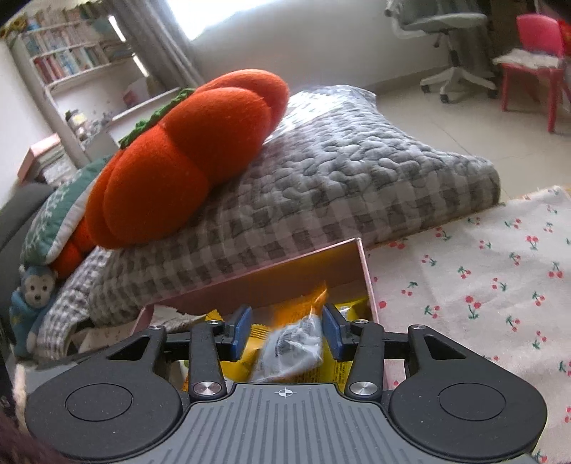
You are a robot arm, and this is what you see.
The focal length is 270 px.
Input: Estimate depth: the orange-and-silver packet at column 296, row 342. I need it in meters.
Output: Around 0.120 meters.
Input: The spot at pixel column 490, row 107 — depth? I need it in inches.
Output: 36.0 inches.
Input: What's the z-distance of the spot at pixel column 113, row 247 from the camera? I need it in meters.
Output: I'd say 0.334 meters.
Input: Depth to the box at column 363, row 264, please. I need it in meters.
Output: Maybe 0.176 meters.
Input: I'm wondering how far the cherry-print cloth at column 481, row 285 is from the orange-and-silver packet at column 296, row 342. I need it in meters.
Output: My estimate is 0.150 meters.
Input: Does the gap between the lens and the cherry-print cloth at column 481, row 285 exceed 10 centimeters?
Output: yes
